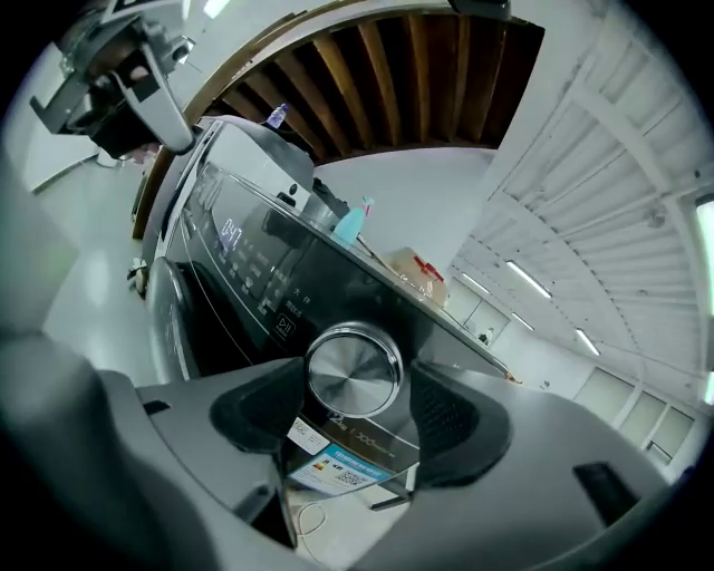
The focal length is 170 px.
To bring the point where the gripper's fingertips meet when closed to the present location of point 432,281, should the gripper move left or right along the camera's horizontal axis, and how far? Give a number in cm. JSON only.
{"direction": "right", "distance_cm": 41.1}

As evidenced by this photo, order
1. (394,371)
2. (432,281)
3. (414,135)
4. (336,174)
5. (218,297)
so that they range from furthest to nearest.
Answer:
(336,174) → (414,135) → (432,281) → (218,297) → (394,371)

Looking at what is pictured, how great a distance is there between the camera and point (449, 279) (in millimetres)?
5714

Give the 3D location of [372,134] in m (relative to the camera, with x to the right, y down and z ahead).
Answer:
(0.145, -1.477, 1.383)

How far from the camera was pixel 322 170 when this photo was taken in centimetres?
171.9

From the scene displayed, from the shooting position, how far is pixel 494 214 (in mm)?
2198

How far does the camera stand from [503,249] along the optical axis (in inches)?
109.84

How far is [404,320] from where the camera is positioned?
0.349 feet

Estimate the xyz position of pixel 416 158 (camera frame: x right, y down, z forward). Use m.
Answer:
(0.584, -1.210, 1.411)

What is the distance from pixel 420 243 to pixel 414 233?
11.2 centimetres

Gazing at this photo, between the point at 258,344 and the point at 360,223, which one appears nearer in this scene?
the point at 258,344

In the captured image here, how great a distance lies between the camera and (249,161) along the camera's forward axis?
0.45 meters

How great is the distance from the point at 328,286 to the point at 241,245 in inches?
4.01

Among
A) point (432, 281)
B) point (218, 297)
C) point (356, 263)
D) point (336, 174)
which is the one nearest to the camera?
point (356, 263)

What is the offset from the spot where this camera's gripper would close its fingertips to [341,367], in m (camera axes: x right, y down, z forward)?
(-0.003, 0.000, -0.011)

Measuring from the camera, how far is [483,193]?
4.898 feet

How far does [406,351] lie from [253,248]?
0.496ft

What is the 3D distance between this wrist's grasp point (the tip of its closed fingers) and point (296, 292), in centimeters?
6.1

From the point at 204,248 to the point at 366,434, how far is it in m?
0.27

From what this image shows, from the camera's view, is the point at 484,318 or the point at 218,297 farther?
the point at 484,318

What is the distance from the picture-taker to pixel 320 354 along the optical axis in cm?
9.8

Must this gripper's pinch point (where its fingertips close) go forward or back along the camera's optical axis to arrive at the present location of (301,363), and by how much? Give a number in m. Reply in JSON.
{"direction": "back", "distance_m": 0.022}

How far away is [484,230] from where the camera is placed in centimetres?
280.4

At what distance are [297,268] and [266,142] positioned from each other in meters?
0.65

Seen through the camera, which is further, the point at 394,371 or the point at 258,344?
the point at 258,344

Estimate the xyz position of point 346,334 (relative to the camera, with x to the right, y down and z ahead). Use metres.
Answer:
(-0.007, 0.031, 0.097)

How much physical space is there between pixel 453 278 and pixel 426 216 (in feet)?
16.64
